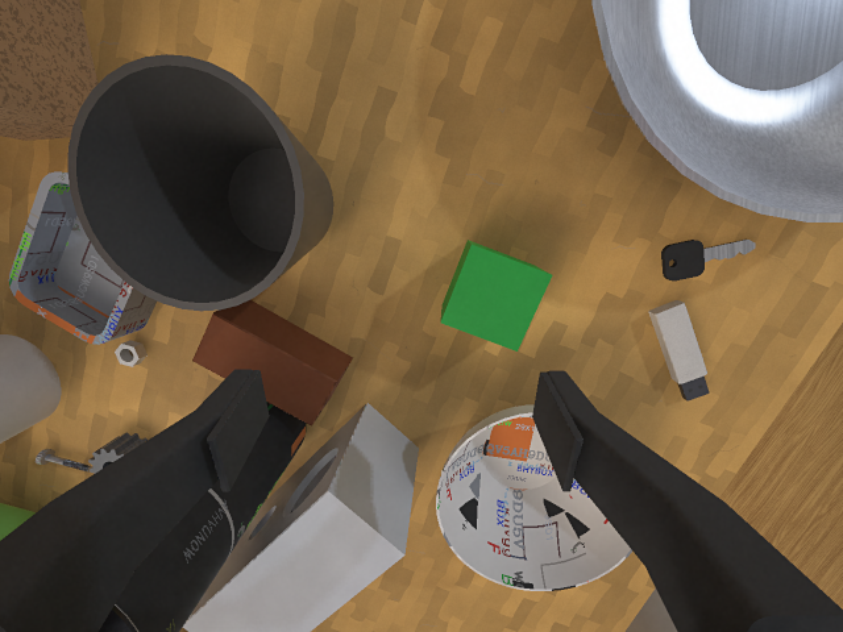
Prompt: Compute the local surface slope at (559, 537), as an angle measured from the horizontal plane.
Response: Approx. 58°.

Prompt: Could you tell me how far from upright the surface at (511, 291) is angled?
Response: Approx. 90°.

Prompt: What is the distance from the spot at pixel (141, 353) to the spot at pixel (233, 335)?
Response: Approx. 8.5 cm.

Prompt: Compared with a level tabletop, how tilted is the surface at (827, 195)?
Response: Approx. 56°.

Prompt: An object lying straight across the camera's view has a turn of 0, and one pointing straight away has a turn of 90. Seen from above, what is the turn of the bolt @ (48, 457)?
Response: Approx. 15°.

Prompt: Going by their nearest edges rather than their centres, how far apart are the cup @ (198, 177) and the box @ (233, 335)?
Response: Approx. 2.2 cm.

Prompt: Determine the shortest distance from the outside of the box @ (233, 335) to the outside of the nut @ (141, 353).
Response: Approx. 5.3 cm.

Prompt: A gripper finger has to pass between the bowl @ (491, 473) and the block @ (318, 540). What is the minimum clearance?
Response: Approx. 1.2 cm.

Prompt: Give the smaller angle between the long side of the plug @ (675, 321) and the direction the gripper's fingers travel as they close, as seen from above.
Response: Approx. 64°.

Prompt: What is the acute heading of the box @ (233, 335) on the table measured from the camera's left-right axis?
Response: Approx. 30°.

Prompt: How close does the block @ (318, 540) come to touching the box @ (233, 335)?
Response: Approx. 1.7 cm.

